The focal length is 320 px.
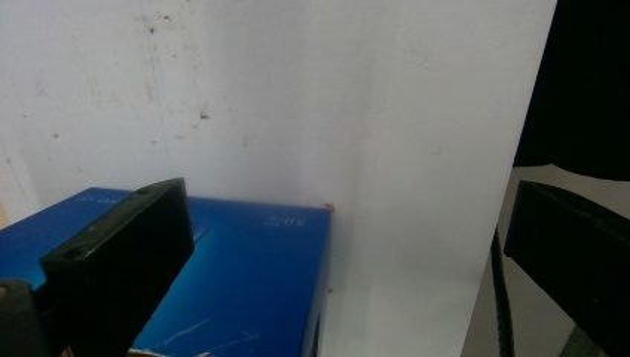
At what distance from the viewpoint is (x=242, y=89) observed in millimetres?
260

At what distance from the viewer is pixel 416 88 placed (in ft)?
0.790

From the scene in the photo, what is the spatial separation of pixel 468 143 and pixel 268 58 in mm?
169

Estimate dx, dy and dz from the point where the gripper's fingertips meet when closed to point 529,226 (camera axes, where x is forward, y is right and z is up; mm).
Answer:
(-27, 47, -6)

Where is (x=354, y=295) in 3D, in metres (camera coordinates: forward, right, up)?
(0.319, 0.041, -0.116)

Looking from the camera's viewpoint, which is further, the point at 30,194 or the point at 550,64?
the point at 30,194

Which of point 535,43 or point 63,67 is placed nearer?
point 535,43

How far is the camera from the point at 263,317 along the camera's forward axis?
6.79 inches

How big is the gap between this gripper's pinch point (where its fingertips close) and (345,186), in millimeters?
166

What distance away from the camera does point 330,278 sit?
315 millimetres

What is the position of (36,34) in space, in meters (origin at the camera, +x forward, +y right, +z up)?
(0.267, -0.231, 0.119)

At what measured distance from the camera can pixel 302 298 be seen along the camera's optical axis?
0.187 m

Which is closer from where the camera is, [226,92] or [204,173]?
[226,92]

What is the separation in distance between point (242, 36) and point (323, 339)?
1.001 ft

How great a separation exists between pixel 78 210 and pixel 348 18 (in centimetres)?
27.2

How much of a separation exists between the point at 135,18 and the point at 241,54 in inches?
3.48

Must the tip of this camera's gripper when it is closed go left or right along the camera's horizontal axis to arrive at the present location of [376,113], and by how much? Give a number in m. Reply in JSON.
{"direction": "right", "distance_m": 0.039}

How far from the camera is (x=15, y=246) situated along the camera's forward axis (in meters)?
0.225

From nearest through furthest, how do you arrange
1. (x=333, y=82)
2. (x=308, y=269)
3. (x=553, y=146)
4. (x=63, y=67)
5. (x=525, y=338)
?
(x=308, y=269), (x=333, y=82), (x=63, y=67), (x=553, y=146), (x=525, y=338)

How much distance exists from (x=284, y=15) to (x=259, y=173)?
0.420 feet

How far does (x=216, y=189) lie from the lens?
0.298 metres

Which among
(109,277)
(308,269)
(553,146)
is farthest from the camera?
(553,146)

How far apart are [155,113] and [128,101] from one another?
25 millimetres

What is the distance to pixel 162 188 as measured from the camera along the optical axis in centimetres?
8.5

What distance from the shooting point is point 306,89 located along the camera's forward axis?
0.252 meters

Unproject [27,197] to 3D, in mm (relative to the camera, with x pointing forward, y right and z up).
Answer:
(335, -301, -20)

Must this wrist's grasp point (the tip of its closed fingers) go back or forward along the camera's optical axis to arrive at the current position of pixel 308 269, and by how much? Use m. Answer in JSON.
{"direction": "forward", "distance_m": 0.099}
